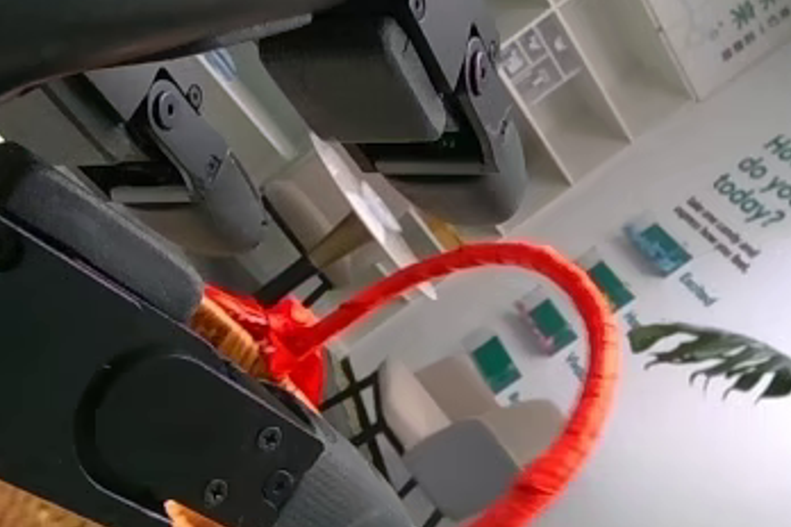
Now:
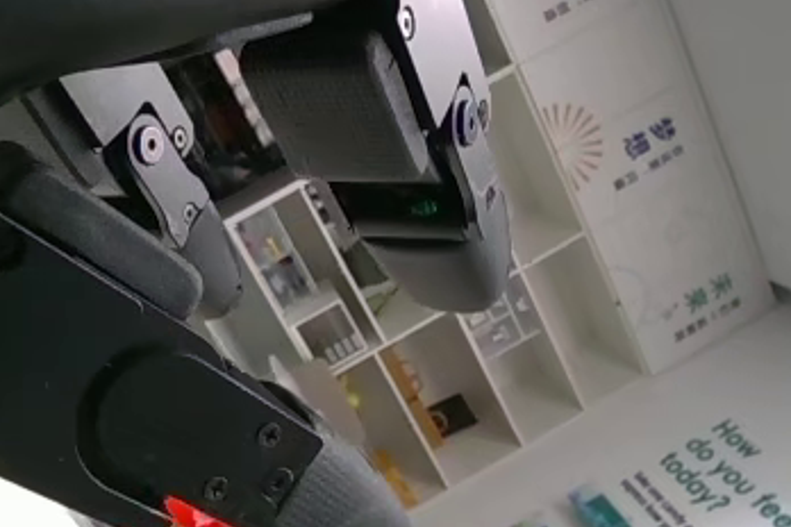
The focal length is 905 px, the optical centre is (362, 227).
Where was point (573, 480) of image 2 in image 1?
[626, 213]
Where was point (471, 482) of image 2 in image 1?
[525, 227]
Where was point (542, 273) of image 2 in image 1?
[577, 8]
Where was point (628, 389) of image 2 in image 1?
[676, 117]
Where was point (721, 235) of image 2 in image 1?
out of view
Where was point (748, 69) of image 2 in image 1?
out of view
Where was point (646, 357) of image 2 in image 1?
[693, 82]
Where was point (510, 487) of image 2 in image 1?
[564, 227]
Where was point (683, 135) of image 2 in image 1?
out of view
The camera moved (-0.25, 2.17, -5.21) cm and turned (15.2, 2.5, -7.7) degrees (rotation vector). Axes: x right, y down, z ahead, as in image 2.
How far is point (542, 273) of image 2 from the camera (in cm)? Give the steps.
Same point in image 1: (577, 8)
Lens distortion: small
Corrected for the turn = (577, 8) rotated by (-15.2, -2.5, 7.7) degrees = (542, 279)
Parallax in y = 279 − 273 = 6 px, too small to triangulate
Depth by eye ≈ 416.4 cm
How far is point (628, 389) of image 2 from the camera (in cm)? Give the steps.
Same point in image 1: (676, 117)
Lens distortion: small
Corrected for the turn = (676, 117) rotated by (-15.2, -2.5, 7.7) degrees = (631, 398)
Parallax in y = 398 − 389 = 9 px, too small to triangulate
Depth by eye ≈ 403.8 cm
